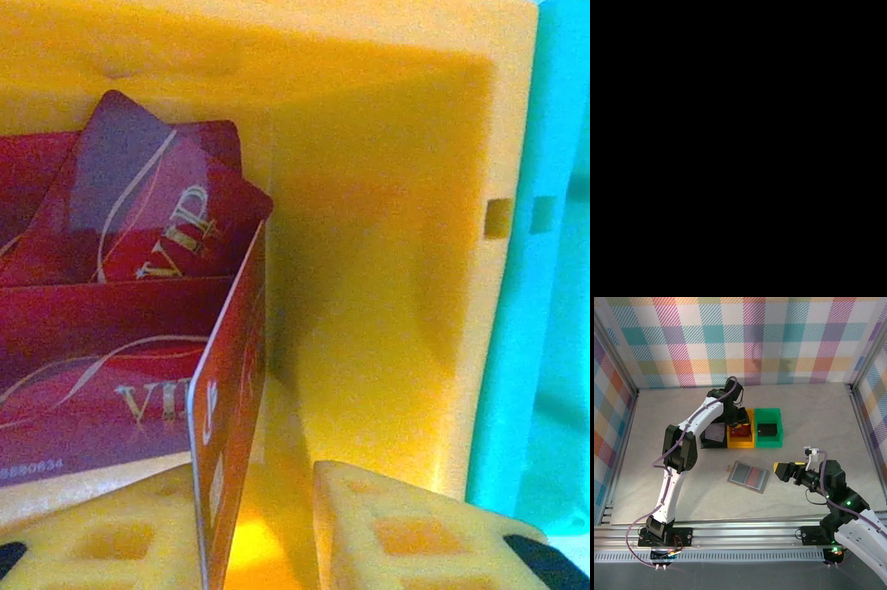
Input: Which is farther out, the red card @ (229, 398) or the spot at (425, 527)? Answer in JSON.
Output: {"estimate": "red card @ (229, 398)"}
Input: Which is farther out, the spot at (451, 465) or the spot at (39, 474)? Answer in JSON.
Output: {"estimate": "spot at (39, 474)"}
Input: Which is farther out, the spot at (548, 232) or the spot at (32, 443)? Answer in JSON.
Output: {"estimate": "spot at (32, 443)"}
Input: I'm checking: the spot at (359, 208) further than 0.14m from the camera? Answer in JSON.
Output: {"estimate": false}
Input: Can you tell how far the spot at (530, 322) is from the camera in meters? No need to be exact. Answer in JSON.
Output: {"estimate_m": 0.10}
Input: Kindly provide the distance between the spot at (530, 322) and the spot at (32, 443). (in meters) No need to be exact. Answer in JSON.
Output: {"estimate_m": 0.12}
